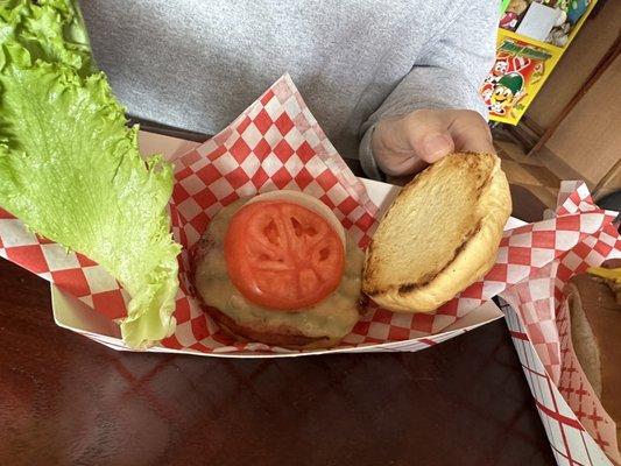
Please give distance of the burger patty @ (267, 319) from the tomato slice @ (283, 255).
Answer:
4.2 cm
Could you work out the distance between the spot at (439, 157) and the bun @ (438, 233)?
Answer:
5.9 cm
Of the two, the spot at (458, 84) and the burger patty @ (267, 319), which one is farther back?
Answer:
the spot at (458, 84)
What's the camera's distance to the tomato slice @ (283, 255)?
Answer:
46.9 cm
Depth of the bun @ (438, 233) from the viewer?
Answer:
48.2 cm
Would you say the spot at (227, 83) is behind the spot at (110, 259), depth-wise, from the camera's view? (Y/N)
Answer:
Y
How far off is the spot at (439, 157) from whoever took this picture?
Answer:
50.9 cm
